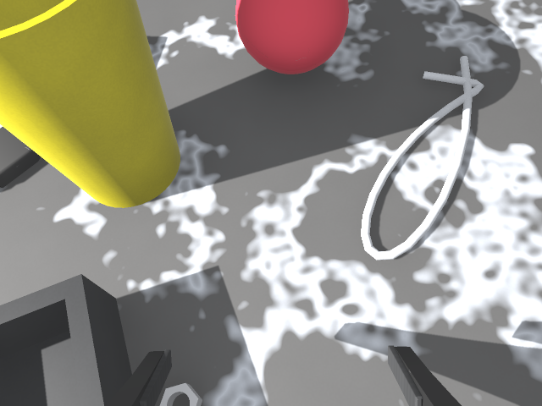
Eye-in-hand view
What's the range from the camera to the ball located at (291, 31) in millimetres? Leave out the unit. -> 193
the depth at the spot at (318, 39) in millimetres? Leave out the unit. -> 197
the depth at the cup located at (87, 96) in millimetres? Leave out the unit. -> 134
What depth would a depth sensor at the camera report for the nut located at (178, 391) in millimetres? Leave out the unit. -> 154
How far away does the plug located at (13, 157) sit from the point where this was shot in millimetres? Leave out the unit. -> 211
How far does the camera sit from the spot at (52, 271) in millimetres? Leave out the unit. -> 189
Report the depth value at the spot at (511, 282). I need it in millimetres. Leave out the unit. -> 169
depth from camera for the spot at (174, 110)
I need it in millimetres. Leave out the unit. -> 229
